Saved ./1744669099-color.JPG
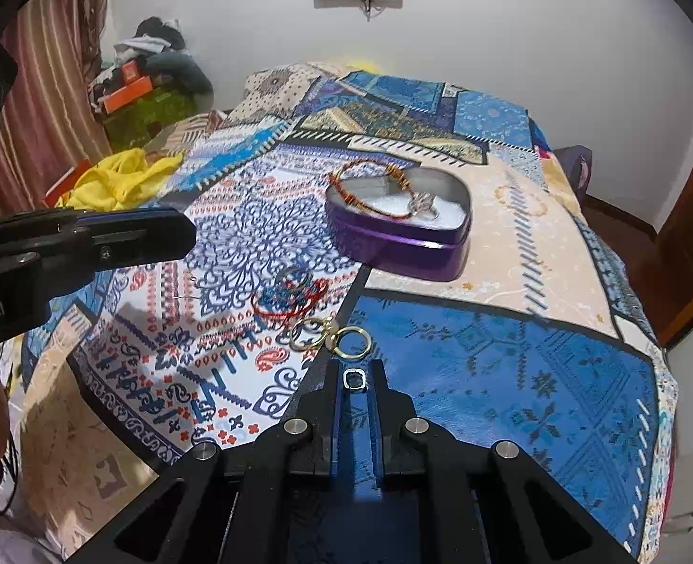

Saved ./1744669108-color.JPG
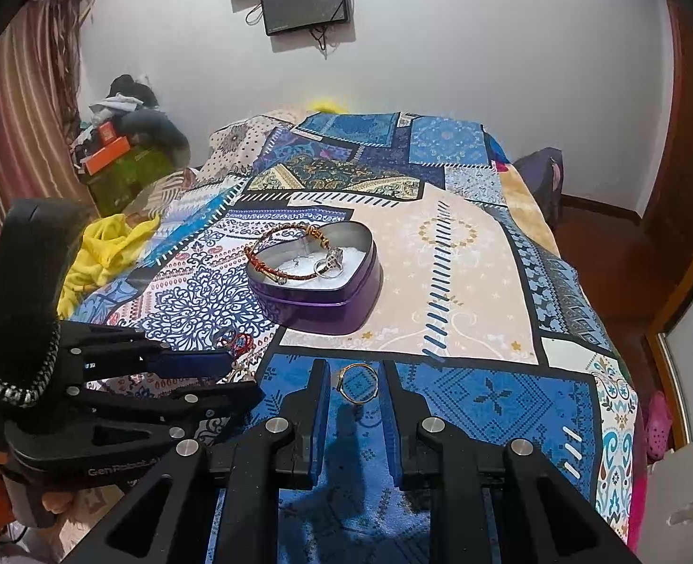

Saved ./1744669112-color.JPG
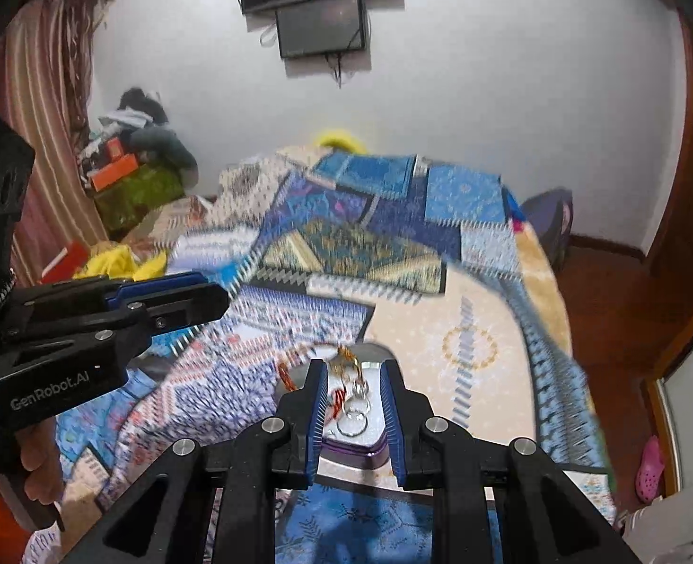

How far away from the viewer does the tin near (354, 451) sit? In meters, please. 0.166 m
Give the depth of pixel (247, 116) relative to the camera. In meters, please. 1.331 m
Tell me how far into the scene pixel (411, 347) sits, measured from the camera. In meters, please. 0.267 m
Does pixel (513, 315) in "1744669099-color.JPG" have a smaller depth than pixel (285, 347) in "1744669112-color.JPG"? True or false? true
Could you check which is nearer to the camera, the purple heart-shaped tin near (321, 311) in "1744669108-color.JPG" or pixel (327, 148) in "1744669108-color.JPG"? the purple heart-shaped tin near (321, 311) in "1744669108-color.JPG"
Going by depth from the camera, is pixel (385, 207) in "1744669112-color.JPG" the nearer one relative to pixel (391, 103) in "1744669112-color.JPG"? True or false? true
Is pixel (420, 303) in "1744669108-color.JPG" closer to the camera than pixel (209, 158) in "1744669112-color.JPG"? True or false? true
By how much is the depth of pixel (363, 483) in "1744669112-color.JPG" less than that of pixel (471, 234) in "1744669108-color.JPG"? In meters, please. 0.084 m
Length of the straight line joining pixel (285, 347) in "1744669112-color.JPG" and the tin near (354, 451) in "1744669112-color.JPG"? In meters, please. 0.149 m
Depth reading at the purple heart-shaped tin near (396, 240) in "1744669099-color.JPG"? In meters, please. 0.158 m
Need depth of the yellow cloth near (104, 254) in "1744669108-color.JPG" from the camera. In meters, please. 0.518 m
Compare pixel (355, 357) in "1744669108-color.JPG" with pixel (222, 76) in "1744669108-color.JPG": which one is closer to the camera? pixel (355, 357) in "1744669108-color.JPG"
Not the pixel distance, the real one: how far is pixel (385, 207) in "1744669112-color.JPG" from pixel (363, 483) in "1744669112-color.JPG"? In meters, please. 0.602 m
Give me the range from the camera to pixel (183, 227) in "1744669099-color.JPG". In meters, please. 0.101 m
